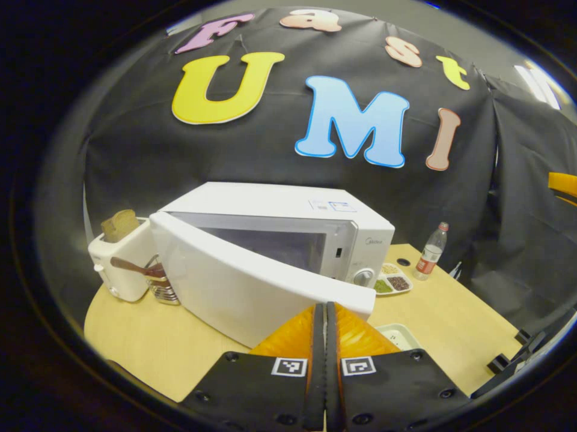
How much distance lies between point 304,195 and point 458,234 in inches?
37.79

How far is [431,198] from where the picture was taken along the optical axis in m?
0.66

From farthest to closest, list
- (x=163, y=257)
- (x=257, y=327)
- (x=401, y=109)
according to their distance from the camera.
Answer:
(x=401, y=109)
(x=163, y=257)
(x=257, y=327)

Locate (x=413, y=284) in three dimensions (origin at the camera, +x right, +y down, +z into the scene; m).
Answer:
(0.395, 0.260, 0.491)

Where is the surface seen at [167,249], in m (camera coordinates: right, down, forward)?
(-0.183, 0.055, 0.242)

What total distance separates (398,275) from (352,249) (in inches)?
14.42

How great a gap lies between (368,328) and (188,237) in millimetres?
206

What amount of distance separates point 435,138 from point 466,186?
370mm

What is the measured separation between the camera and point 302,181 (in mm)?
603

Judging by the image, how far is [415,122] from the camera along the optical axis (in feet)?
1.70

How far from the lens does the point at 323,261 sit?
0.36 meters

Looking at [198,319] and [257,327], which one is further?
[198,319]

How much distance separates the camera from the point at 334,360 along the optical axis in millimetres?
63

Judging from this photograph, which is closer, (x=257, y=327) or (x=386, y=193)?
(x=257, y=327)

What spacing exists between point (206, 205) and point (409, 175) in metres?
0.69

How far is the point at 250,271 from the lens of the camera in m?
0.16

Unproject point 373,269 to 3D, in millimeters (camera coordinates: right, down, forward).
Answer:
(164, 120, 337)

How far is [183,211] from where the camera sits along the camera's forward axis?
29.4 centimetres

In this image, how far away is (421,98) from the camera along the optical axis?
471mm

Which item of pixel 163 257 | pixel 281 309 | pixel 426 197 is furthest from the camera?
pixel 426 197

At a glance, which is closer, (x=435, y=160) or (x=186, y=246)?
(x=186, y=246)

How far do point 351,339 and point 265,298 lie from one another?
0.335ft

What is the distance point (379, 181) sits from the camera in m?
0.62
